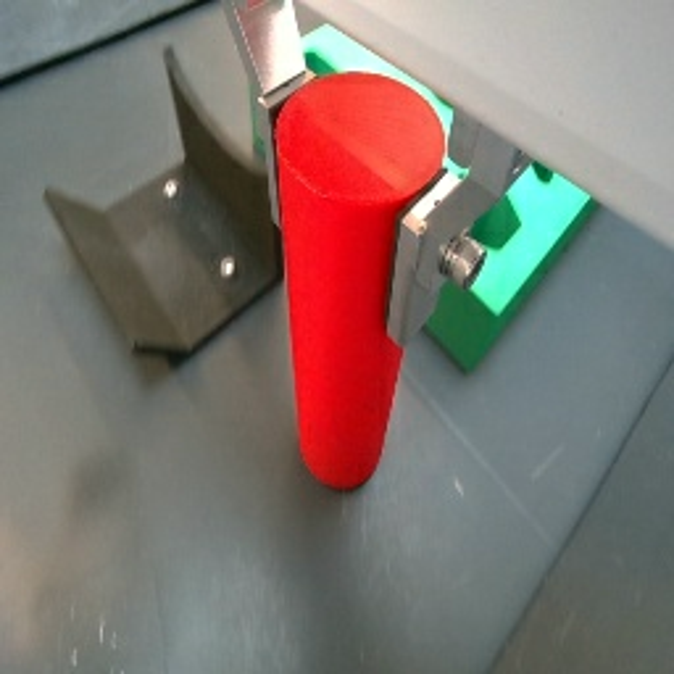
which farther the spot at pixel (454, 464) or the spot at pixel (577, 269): the spot at pixel (577, 269)
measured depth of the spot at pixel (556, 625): 18.8 cm
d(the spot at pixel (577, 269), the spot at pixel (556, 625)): 20.0 cm
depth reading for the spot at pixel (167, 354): 25.9 cm
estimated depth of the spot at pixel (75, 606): 19.8 cm
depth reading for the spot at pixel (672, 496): 20.5 cm
